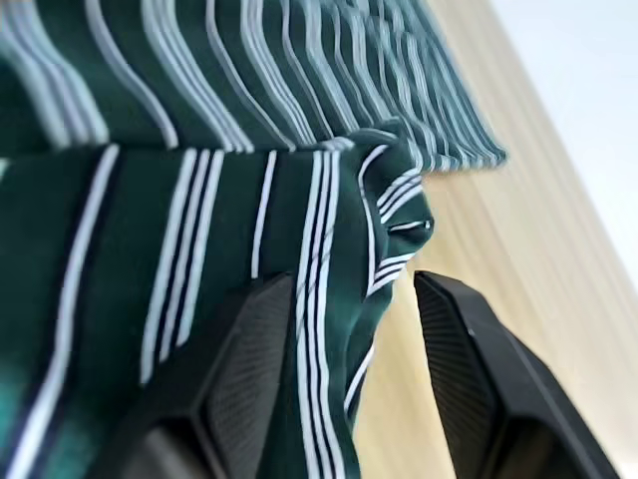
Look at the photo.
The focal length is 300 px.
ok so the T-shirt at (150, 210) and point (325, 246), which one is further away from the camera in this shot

point (325, 246)

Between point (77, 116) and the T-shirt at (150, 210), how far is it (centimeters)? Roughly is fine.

3 centimeters

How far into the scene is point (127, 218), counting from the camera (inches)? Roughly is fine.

3 inches

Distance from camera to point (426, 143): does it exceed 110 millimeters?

yes

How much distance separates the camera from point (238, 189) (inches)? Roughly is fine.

4 inches

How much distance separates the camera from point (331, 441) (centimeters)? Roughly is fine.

11 centimeters

